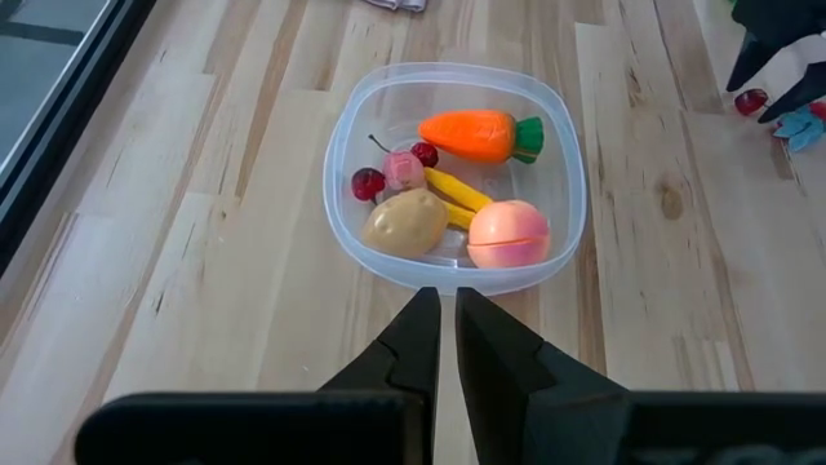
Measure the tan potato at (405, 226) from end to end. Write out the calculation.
True size ≈ 4.9 cm
Opposite edges: (391, 254), (424, 189)
Size in the image = √((424 − 391)² + (254 − 189)²) = 73 px
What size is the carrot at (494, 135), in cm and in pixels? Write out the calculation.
True size ≈ 9.1 cm
Opposite edges: (419, 134), (543, 137)
Size in the image = √((543 − 419)² + (137 − 134)²) = 124 px
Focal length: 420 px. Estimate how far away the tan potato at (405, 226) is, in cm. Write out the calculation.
Distance = focal length × true size ÷ size in the image = 420 × 4.9 ÷ 73 = 28.2 cm
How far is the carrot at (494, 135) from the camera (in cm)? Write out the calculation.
Distance = focal length × true size ÷ size in the image = 420 × 9.1 ÷ 124 = 30.8 cm
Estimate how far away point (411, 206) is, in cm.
27.5
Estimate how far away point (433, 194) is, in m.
0.284
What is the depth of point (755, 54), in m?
0.337
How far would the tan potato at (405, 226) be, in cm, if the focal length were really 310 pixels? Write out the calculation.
Distance = focal length × true size ÷ size in the image = 310 × 4.9 ÷ 73 = 20.8 cm
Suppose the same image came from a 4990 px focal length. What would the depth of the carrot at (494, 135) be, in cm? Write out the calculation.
Distance = focal length × true size ÷ size in the image = 4990 × 9.1 ÷ 124 = 366.2 cm
